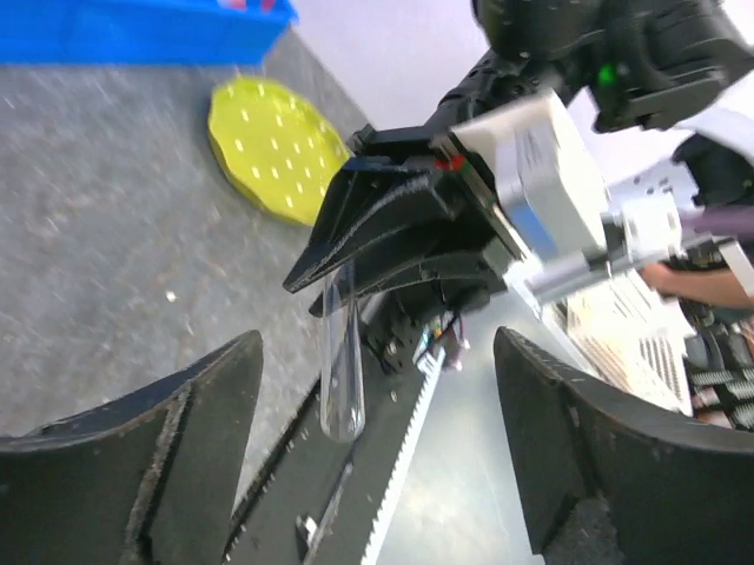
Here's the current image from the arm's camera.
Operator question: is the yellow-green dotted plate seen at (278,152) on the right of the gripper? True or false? False
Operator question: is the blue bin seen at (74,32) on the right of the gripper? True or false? False
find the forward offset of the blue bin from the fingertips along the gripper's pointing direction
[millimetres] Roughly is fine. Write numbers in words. Three hundred twenty-two millimetres
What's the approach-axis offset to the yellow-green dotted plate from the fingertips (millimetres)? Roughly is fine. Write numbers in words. Three hundred eighty-one millimetres
